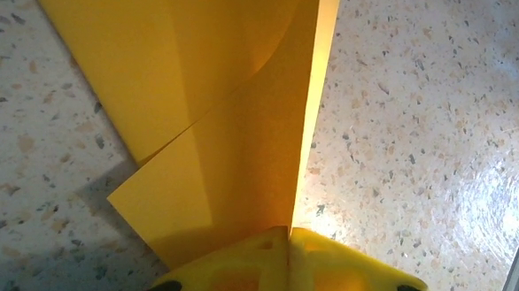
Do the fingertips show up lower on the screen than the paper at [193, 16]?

yes

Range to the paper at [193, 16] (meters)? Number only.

0.097

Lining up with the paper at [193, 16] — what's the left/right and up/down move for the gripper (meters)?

left: 0.027, up: 0.055

